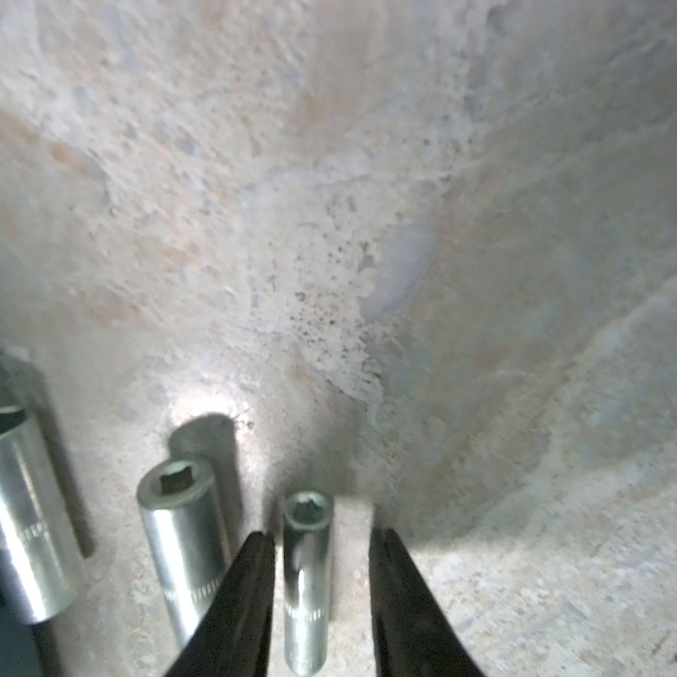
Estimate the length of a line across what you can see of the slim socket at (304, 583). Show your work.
Real size ≈ 1.1 cm
Opposite edges: (285, 583), (332, 583)
Size in the image = 332 − 285 = 47 px
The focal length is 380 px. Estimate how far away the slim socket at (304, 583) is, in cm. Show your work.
Depth = focal length × real size / size in the image = 380 × 1.1 / 47 = 8.9 cm
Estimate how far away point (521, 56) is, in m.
0.063
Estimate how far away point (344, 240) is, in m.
0.073
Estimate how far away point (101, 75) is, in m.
0.066
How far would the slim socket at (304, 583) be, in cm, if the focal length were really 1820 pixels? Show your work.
Depth = focal length × real size / size in the image = 1820 × 1.1 / 47 = 42.6 cm
